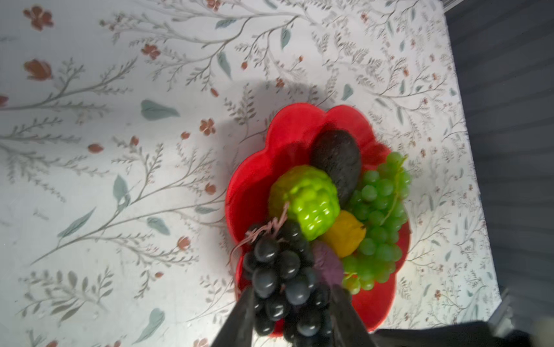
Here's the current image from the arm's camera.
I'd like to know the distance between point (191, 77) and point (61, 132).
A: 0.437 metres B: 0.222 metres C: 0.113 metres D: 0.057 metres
C

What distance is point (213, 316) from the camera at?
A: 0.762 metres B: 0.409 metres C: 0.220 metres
C

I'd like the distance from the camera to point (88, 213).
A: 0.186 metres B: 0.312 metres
A

